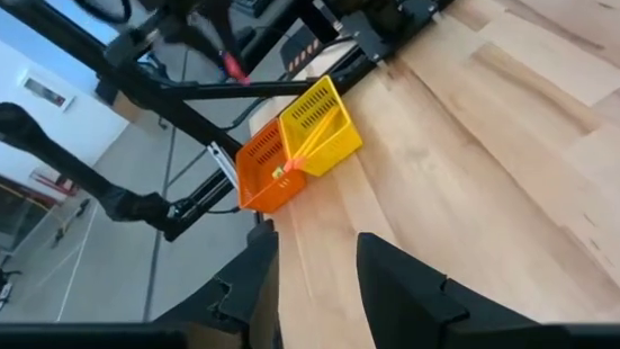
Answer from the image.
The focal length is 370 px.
Prompt: What is the distance between the spot at x=278, y=84 and the spot at x=562, y=98, measured point to point (centimeters)?
Response: 40.3

Prompt: What's the distance from my viewpoint to the spot at x=272, y=20 (centimeters)?
Response: 92.4

Prompt: At what distance from the camera does the spot at x=83, y=109 appear (centimeters)?
Response: 492.1

